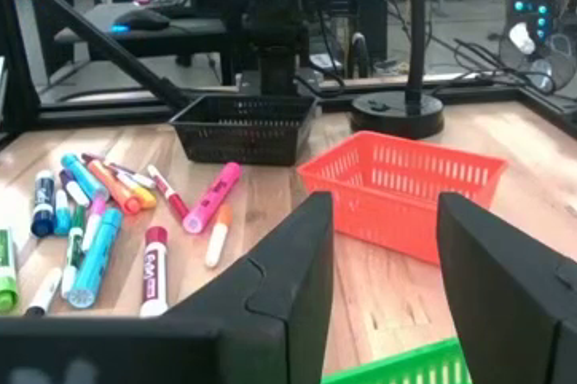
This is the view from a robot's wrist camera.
[INFO] required lateral move for the pink marker located at (195, 222): Left
[INFO] gripper-frame in-plane fingertip move to the yellow-green marker located at (0, 238): 28.8 cm left / 18.4 cm down
[INFO] sideways alignment to the orange bin located at (386, 174): 3.9 cm right
[INFO] distance camera to the pink marker located at (195, 222): 46.1 cm
